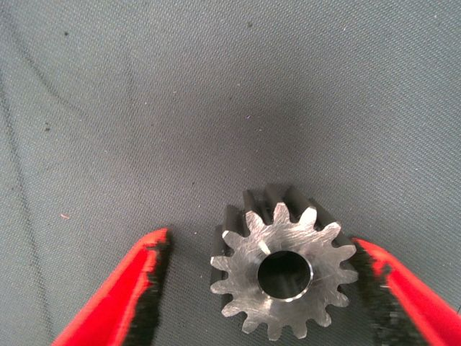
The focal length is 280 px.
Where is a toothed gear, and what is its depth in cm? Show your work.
Pixel: (298, 237)
Endpoints: (225, 271), (354, 271)
Apparent size = 354 - 225 = 129 px
True size ≈ 3.5 cm
Depth = focal length · true size / apparent size = 280 · 3.5 / 129 = 7.6 cm
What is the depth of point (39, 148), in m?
0.093
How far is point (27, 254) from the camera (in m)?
0.100
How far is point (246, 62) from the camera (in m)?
0.089
